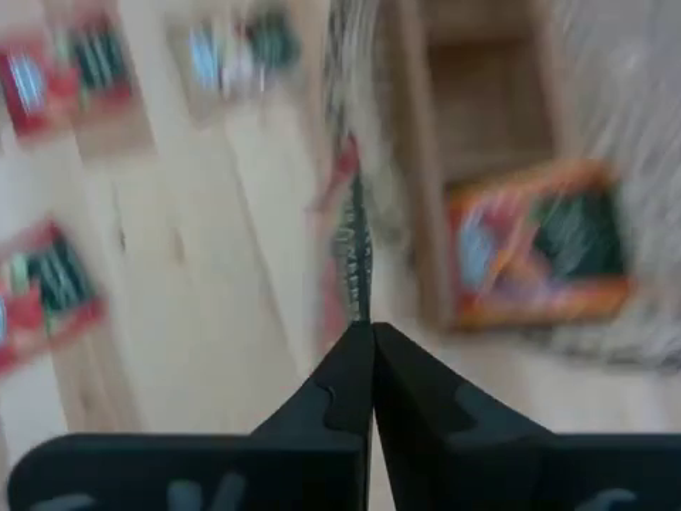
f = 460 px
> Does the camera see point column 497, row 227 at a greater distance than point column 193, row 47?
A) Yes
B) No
B)
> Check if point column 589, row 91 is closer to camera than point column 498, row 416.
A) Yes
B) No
B)
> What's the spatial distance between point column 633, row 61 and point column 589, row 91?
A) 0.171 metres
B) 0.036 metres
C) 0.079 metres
B)
